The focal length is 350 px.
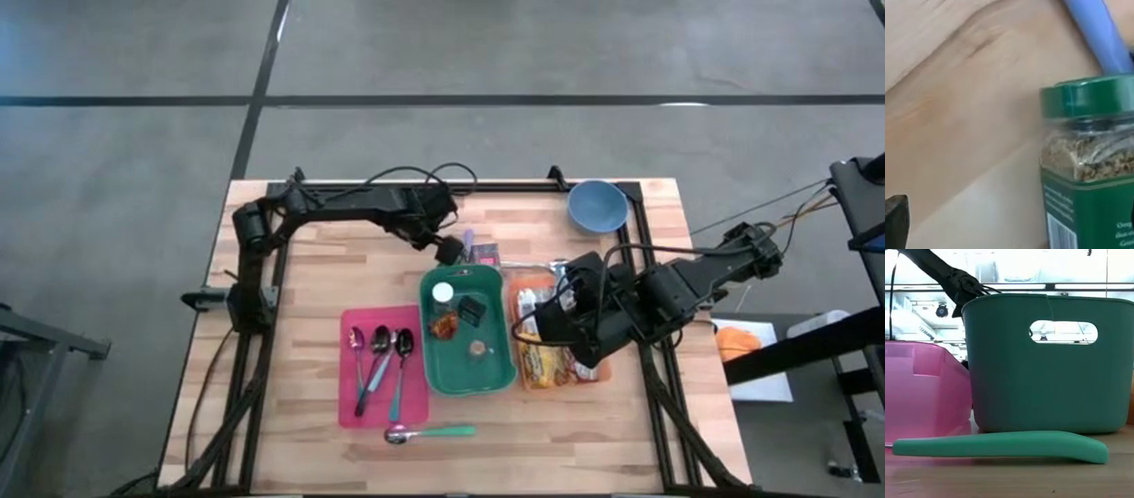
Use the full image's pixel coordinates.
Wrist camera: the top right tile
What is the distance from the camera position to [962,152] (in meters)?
0.146

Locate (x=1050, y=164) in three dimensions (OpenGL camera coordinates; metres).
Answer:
(0.016, -0.016, -0.137)

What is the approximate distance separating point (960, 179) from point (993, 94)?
3.9 cm

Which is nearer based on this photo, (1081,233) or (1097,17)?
(1081,233)

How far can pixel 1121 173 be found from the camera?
0.118 meters

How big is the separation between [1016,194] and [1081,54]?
6.9cm

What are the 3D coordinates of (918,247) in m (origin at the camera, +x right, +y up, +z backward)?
(-0.039, -0.052, -0.142)

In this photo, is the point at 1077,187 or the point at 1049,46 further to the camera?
the point at 1049,46

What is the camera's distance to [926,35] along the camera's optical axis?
14.1 centimetres

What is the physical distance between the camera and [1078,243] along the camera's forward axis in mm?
118

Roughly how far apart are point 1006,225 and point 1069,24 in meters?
0.093

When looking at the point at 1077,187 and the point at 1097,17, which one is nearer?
the point at 1077,187

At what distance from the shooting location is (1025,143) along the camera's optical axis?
153mm

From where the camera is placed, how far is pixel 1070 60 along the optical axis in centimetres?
15.8

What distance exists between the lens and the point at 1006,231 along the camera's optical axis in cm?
15.2

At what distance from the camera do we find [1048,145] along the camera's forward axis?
0.460 feet
